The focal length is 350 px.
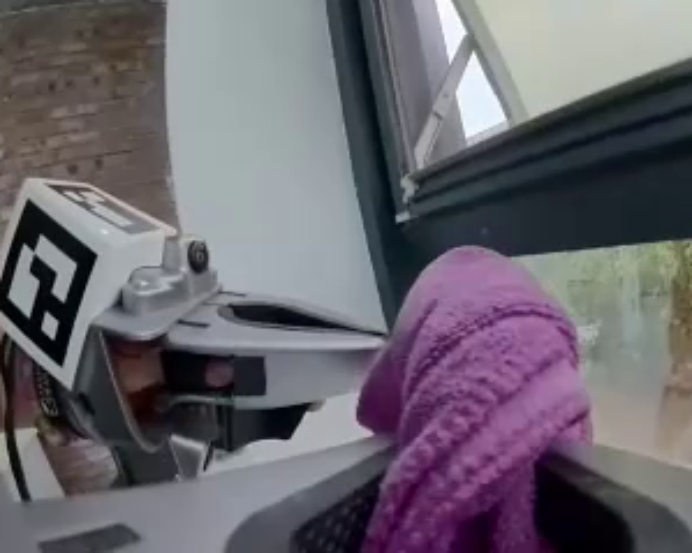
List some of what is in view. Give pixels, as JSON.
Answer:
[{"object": "cloth", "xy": [468, 461]}]

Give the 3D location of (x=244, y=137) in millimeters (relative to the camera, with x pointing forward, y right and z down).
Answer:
(441, -135, -170)

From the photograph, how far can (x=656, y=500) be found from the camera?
0.04 metres

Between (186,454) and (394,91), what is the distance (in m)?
0.46

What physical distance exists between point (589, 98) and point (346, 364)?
25.7cm

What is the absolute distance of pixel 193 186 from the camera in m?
0.42

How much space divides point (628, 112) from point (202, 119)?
45.3cm

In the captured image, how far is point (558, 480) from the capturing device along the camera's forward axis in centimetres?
6.4

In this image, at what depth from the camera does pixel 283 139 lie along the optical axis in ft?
1.52

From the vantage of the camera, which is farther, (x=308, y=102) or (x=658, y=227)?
(x=308, y=102)

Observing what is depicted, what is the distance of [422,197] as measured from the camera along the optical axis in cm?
42.2

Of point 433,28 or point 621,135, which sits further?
point 433,28

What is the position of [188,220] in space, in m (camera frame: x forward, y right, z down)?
(0.420, -0.186, -0.062)

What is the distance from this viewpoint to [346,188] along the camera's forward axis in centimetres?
49.8

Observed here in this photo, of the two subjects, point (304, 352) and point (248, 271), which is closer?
point (304, 352)

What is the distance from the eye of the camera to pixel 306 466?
3.33 inches

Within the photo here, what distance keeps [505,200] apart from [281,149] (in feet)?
0.98

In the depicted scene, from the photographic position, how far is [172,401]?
163 millimetres
